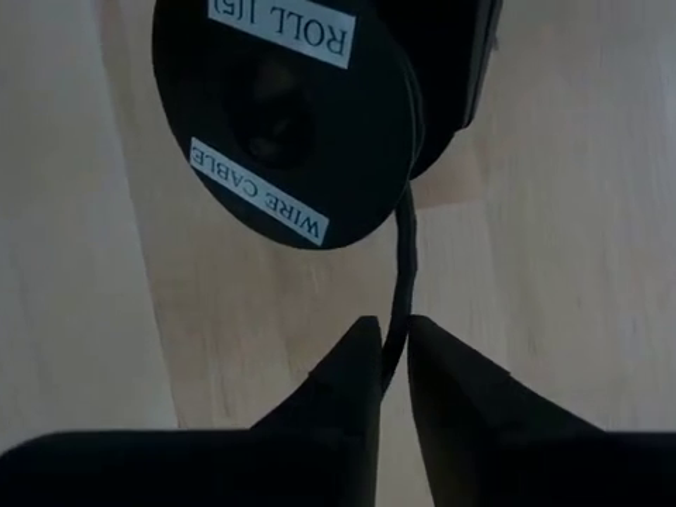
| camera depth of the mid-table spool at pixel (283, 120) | 9.5 cm |
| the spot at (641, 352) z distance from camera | 19.2 cm |
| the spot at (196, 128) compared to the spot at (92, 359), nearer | the spot at (196, 128) |
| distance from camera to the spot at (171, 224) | 16.7 cm |
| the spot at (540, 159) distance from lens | 18.4 cm |
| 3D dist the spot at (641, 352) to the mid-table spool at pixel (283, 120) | 18.7 cm |
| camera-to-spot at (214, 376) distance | 17.0 cm |
